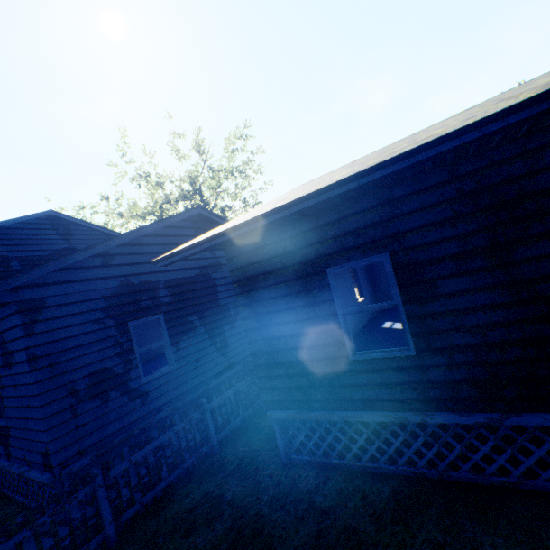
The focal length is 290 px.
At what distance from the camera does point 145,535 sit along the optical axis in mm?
4855

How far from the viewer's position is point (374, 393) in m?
4.68

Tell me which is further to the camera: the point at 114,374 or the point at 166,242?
the point at 166,242

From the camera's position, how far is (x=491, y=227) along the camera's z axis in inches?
144

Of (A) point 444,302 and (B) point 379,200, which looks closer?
(A) point 444,302

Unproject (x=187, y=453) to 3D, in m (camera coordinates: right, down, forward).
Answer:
(-1.92, 3.96, 6.36)

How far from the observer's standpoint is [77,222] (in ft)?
52.8

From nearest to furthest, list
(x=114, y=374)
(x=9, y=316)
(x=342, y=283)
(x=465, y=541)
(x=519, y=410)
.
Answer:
(x=465, y=541)
(x=519, y=410)
(x=9, y=316)
(x=114, y=374)
(x=342, y=283)

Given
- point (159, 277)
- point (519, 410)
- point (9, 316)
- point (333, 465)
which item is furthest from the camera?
point (159, 277)

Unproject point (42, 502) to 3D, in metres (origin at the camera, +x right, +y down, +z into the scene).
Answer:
(-3.44, 3.38, 4.29)

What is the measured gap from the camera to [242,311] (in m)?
5.94

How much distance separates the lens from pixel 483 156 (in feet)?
11.9

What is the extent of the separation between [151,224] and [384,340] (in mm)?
7637

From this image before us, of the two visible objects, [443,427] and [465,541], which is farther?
[443,427]

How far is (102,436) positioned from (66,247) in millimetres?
13137

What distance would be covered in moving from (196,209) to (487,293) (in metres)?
8.27

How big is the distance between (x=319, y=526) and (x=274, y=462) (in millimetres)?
1901

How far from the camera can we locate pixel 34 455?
599cm

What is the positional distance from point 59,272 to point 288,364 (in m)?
5.36

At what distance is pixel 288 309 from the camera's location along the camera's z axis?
537cm

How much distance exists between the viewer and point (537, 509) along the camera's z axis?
349 centimetres

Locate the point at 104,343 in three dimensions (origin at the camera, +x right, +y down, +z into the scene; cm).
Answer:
(-400, 162, 681)

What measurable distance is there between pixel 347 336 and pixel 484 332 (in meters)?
1.91
